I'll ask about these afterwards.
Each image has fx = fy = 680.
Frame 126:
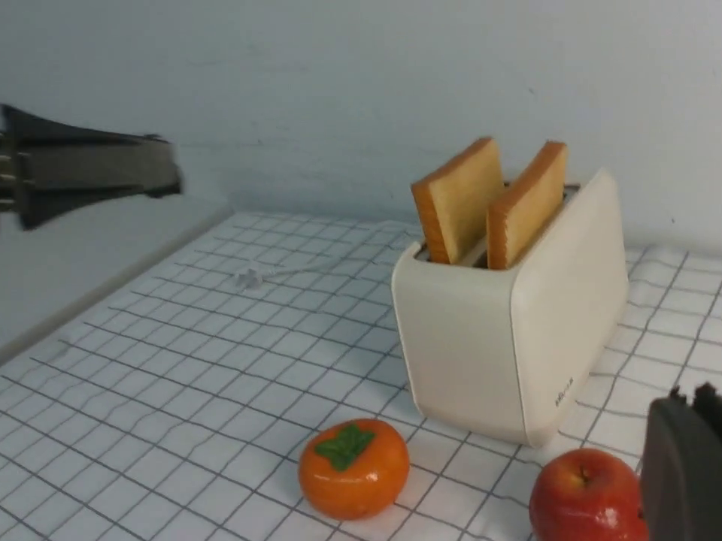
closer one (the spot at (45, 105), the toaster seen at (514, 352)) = toaster seen at (514, 352)
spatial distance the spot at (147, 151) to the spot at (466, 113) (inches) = 22.9
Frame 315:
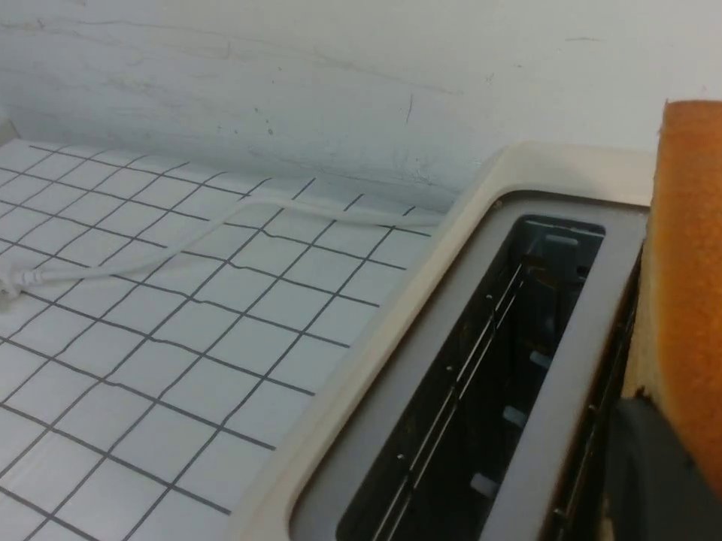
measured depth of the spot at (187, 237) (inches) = 23.8
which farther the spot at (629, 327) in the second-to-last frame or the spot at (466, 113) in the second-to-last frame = spot at (466, 113) in the second-to-last frame
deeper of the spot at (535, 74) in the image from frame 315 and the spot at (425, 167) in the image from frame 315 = spot at (425, 167) in the image from frame 315
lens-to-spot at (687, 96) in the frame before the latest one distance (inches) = 26.4
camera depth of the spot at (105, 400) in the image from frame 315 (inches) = 18.4
